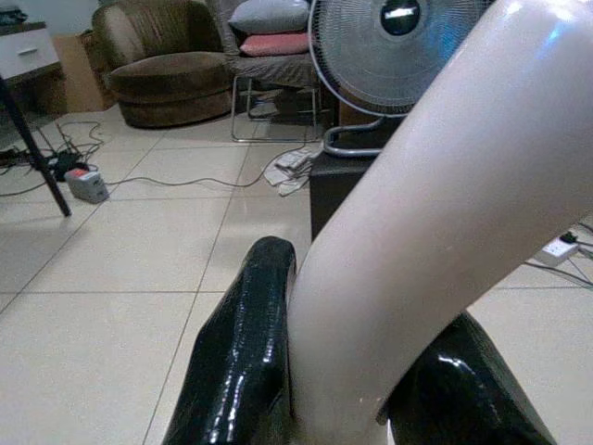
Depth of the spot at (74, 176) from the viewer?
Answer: 139.7 centimeters
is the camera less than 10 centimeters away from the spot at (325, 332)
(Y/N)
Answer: Y
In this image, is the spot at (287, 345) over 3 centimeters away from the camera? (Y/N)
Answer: Y
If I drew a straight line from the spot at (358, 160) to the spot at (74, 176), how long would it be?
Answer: 108.9 centimeters
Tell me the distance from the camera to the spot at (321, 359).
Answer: 6.1 centimeters
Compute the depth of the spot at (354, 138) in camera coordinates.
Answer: 101.9 centimeters
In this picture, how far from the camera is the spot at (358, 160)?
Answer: 93.1 centimeters
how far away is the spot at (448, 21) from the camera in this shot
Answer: 83.9 centimeters
